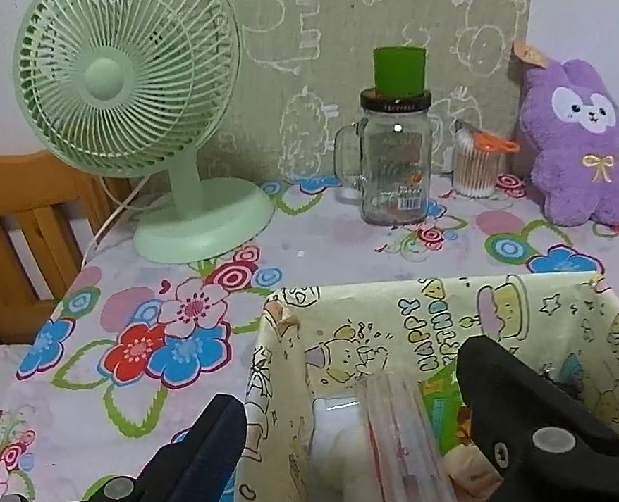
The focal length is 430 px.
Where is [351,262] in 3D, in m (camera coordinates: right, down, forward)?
(0.041, 0.012, 0.420)

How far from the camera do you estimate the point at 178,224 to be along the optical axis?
1.579 ft

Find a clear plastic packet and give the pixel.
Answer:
(407, 446)

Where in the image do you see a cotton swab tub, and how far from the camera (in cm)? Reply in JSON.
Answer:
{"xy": [474, 167], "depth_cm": 48.5}

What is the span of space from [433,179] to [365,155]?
16.7 cm

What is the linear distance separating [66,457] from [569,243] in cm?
51.1

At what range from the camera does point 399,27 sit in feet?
1.57

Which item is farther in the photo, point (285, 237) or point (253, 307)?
point (285, 237)

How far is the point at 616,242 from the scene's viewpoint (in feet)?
1.31

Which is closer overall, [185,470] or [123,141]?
[185,470]

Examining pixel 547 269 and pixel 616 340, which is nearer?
pixel 616 340

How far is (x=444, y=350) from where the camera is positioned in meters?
0.24

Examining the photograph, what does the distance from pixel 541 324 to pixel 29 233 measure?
0.75m

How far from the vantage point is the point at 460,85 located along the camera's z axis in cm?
50.9

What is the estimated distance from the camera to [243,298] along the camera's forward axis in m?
0.39

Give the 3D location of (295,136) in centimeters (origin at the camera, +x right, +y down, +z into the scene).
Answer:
(-2.2, -15.3, 56.8)

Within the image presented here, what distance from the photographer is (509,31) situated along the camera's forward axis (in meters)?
0.46

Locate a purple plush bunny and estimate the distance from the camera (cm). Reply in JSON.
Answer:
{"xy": [583, 142], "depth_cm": 40.9}

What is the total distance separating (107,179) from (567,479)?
0.63m

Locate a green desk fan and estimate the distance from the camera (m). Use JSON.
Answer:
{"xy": [125, 72], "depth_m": 0.302}

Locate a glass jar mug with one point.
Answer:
(393, 163)

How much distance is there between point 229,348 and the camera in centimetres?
34.0
